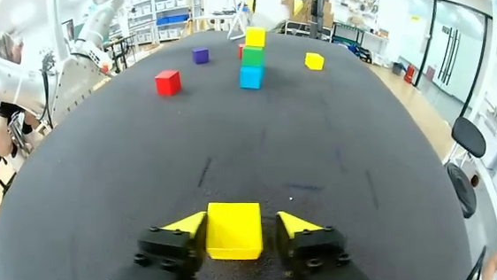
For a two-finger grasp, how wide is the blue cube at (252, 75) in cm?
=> 3.5 centimeters.
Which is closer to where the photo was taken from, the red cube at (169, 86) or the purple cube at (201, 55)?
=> The red cube.
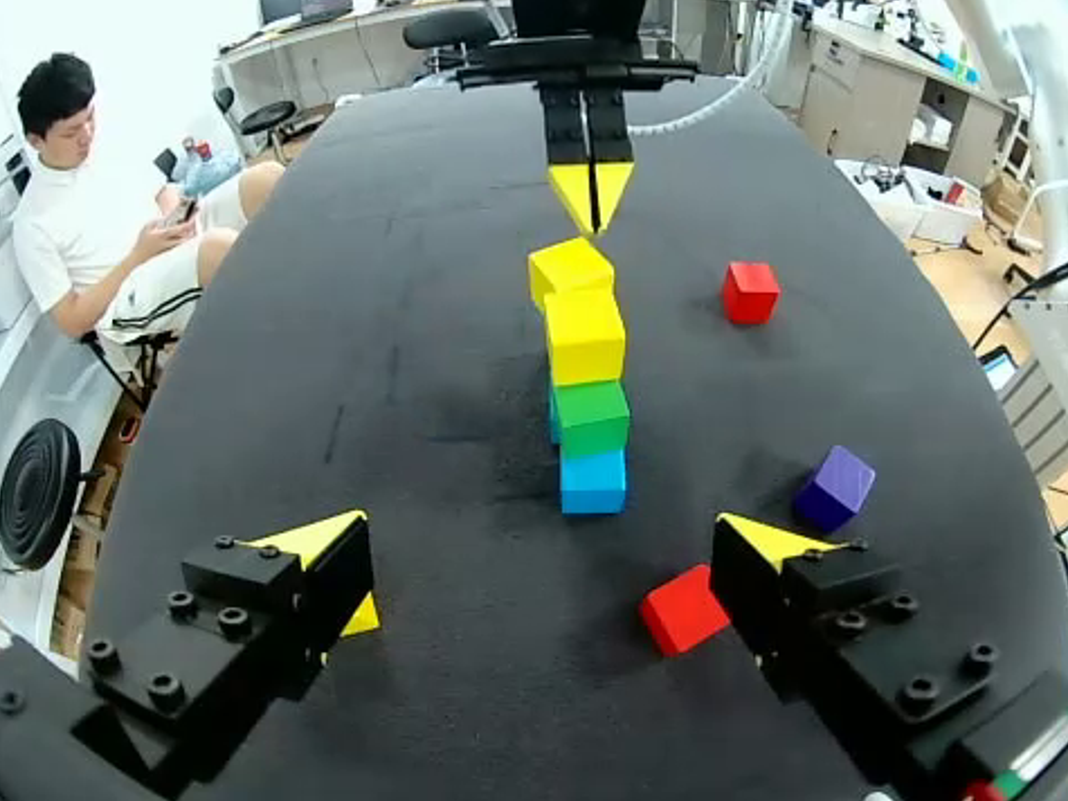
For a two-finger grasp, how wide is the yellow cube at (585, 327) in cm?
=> 3.1 centimeters.
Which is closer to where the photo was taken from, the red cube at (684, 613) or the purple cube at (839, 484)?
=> The red cube.
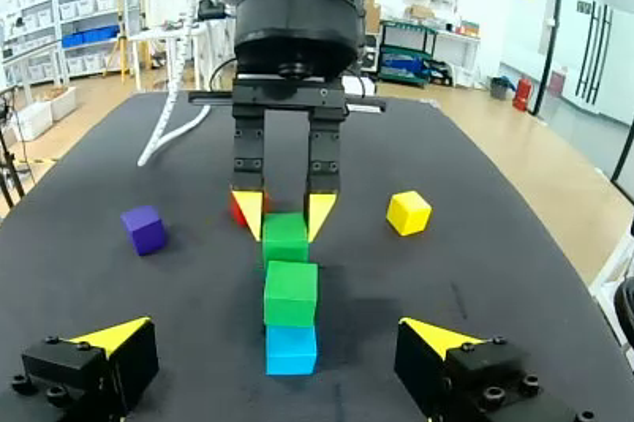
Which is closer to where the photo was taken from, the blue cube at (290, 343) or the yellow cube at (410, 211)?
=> The blue cube.
